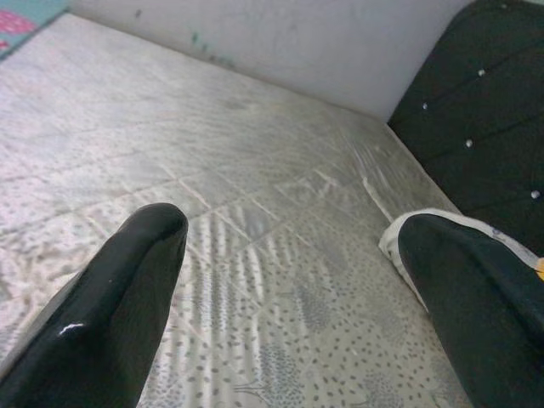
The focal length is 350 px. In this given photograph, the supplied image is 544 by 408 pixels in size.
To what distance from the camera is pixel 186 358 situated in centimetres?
40.0

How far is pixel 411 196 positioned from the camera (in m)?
1.00

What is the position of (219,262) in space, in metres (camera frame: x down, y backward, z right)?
(0.092, -0.530, -0.088)

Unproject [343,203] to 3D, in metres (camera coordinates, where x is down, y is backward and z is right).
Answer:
(0.003, -0.818, 0.158)

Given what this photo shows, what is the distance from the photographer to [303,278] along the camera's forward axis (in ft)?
1.88

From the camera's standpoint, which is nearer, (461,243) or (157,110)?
(461,243)

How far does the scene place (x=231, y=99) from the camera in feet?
3.35

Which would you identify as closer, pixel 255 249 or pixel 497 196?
pixel 255 249

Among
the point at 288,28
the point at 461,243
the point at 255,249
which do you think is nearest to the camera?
the point at 461,243

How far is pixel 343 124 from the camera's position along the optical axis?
1226mm

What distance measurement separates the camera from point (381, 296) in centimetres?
61.9

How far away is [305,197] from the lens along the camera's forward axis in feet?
2.52

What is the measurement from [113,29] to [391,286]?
1.10m

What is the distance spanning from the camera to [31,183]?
0.51m

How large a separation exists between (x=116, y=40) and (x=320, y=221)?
0.83 meters

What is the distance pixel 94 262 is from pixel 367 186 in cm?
91.7

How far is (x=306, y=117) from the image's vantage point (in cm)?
113.8

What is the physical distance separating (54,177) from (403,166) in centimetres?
98.2

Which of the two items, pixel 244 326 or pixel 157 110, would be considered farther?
pixel 157 110

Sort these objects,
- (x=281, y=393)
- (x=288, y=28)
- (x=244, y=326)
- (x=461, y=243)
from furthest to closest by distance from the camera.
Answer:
(x=288, y=28)
(x=244, y=326)
(x=281, y=393)
(x=461, y=243)

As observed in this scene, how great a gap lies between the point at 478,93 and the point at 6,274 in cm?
122.0

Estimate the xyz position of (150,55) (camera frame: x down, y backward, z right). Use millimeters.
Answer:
(-443, -1036, -380)

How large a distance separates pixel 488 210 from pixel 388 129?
0.53m
